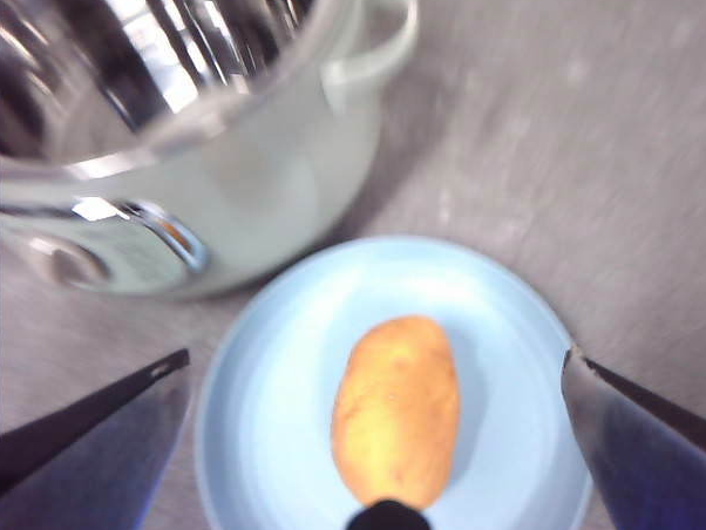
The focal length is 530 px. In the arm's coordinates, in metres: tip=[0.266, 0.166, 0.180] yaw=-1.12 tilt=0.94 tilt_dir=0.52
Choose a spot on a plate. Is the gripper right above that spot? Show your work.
Plate: at (270, 483)
Where the gripper would land: (399, 461)
Offset right in the image ≈ -0.070 m
Offset up in the image ≈ 0.000 m
Image right, in the arm's axes = (cos(yaw), sin(yaw)) = (cos(-1.12), sin(-1.12)) = (0.436, -0.900)
Image up, in the arm's axes = (-sin(yaw), cos(yaw)) = (0.900, 0.436)
Move = offset right × image right + offset up × image up = -0.070 × (0.436, -0.900) + 0.000 × (0.900, 0.436) = (-0.031, 0.063) m
Target = tip + move = (0.266, 0.166) + (-0.031, 0.063) = (0.235, 0.229) m
Distance to move = √((-0.031)² + 0.063²) = 0.070 m
Lined up (within 0.02 m)? 0.070 ≥ 0.02, so no
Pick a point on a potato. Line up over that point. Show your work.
Potato: at (395, 421)
Where the gripper would land: (399, 461)
Offset right in the image ≈ -0.001 m
Offset up in the image ≈ 0.015 m
Image right, in the arm's axes = (cos(yaw), sin(yaw)) = (cos(-1.12), sin(-1.12)) = (0.436, -0.900)
Image up, in the arm's axes = (-sin(yaw), cos(yaw)) = (0.900, 0.436)
Move = offset right × image right + offset up × image up = -0.001 × (0.436, -0.900) + 0.015 × (0.900, 0.436) = (0.013, 0.007) m
Target = tip + move = (0.266, 0.166) + (0.013, 0.007) = (0.279, 0.173) m
Distance to move = √(0.013² + 0.007²) = 0.015 m
Lined up before the move (within 0.02 m)? 0.015 < 0.02, so yes
